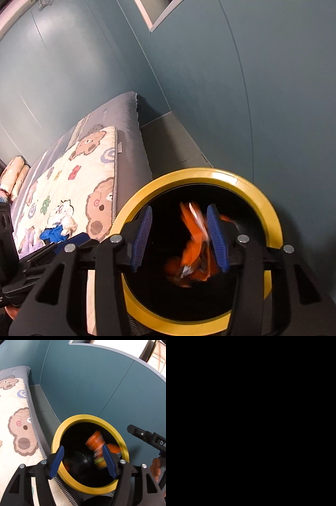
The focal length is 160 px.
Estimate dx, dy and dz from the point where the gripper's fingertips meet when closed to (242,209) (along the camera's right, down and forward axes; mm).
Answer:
(112, 32, 106)

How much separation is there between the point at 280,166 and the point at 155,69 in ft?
4.49

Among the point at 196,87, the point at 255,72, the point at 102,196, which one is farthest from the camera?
the point at 196,87

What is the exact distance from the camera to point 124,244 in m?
0.08

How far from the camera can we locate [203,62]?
34.8 cm

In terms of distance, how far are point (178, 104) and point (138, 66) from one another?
77.0 cm

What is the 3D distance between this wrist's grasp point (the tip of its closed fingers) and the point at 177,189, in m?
0.17

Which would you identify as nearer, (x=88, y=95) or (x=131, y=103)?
(x=131, y=103)

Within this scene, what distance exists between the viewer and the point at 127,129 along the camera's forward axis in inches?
31.41

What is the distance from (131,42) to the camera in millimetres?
1188

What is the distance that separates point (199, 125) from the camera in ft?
2.57

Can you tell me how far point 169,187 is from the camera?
0.971 ft

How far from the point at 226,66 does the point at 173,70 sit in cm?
52.4

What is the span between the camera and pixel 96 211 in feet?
1.18

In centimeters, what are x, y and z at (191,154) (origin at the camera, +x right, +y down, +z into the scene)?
(17.2, -10.4, 116.0)

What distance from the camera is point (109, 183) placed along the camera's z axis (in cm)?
43.0

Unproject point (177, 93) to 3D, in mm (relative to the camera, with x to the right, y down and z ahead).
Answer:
(56, -461, 903)

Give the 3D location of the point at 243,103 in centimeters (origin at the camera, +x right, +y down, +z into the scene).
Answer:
(15.4, -13.4, 28.4)

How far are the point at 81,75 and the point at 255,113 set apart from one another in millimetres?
1708

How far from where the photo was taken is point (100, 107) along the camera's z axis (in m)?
1.48

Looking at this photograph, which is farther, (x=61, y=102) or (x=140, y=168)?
(x=61, y=102)

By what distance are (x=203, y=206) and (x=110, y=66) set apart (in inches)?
64.27

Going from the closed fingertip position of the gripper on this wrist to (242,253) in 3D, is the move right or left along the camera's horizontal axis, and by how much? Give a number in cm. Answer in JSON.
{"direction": "right", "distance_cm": 2.6}

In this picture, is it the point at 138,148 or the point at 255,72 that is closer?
the point at 255,72

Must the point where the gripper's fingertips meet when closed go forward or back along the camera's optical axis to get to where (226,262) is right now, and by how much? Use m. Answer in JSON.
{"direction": "back", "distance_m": 0.067}

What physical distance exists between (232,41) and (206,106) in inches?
13.25

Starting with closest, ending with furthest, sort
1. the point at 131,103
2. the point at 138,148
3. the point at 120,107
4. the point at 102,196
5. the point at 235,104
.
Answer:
the point at 235,104
the point at 102,196
the point at 138,148
the point at 120,107
the point at 131,103
